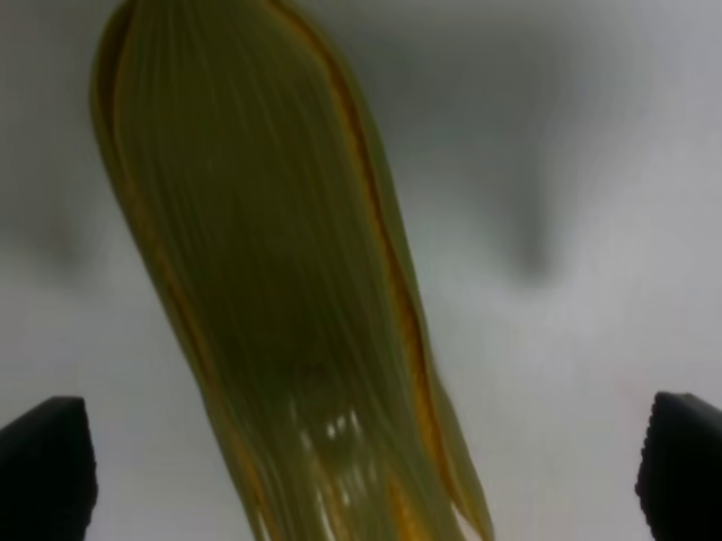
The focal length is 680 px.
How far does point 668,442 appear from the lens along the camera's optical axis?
11.6cm

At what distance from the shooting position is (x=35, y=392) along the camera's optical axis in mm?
154

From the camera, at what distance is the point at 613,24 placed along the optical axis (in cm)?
13.3

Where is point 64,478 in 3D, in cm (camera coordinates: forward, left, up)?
(10.9, 4.6, -3.2)

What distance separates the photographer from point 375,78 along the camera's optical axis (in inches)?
5.28

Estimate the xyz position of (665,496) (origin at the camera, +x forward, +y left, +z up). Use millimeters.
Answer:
(117, -52, -38)

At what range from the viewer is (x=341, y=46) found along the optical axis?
0.132 meters

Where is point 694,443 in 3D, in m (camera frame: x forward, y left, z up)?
(0.108, -0.053, -0.026)

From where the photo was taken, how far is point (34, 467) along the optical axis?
0.099 metres

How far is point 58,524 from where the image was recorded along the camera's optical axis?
107 mm

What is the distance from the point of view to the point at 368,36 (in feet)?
0.432

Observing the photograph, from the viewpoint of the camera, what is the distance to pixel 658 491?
0.120m
